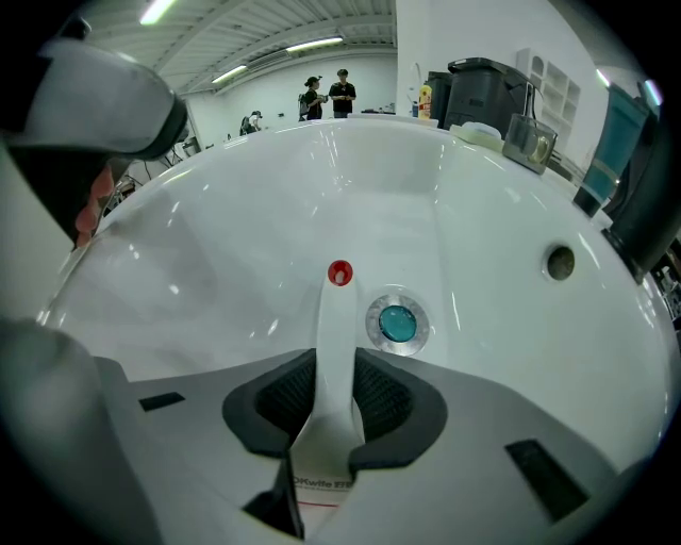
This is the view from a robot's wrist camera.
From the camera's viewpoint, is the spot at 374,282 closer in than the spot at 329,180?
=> yes
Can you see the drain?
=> yes
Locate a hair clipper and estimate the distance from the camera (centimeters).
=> There isn't a hair clipper in this view.
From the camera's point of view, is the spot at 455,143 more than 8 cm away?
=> yes
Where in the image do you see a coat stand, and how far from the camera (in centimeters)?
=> I don't see a coat stand.
